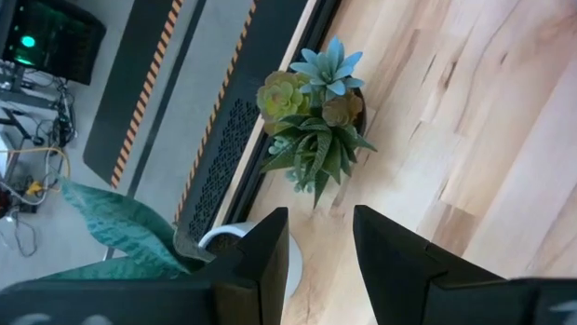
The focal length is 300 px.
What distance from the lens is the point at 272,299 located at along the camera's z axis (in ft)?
0.233

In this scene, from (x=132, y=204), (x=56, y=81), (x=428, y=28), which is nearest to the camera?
(x=132, y=204)

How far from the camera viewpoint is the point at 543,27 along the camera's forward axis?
25.5 cm

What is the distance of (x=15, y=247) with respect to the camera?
2648 mm

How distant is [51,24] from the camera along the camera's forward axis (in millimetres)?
2026

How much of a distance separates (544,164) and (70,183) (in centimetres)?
36.2

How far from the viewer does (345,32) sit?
34.5 cm

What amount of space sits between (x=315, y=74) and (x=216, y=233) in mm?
189

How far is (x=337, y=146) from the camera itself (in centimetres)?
25.3

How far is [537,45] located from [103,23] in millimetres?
2654

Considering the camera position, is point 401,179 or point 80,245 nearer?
point 401,179

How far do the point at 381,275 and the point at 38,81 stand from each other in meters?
3.079

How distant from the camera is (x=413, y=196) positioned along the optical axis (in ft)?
0.958

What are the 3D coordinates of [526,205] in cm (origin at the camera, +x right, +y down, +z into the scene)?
(20.0, 3.6, 24.8)

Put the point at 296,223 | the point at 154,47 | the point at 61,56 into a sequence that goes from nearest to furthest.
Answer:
the point at 296,223 → the point at 154,47 → the point at 61,56

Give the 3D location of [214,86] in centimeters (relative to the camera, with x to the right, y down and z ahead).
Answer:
(-39.0, -40.3, 160.4)

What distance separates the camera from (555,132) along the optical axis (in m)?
0.243

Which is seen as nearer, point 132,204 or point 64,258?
point 132,204

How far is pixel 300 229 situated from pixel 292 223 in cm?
1.2

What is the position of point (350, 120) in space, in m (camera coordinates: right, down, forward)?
(0.050, -0.034, 0.244)

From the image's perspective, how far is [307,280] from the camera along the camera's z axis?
1.108 ft

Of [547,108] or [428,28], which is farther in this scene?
[428,28]

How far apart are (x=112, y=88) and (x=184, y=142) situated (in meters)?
0.845
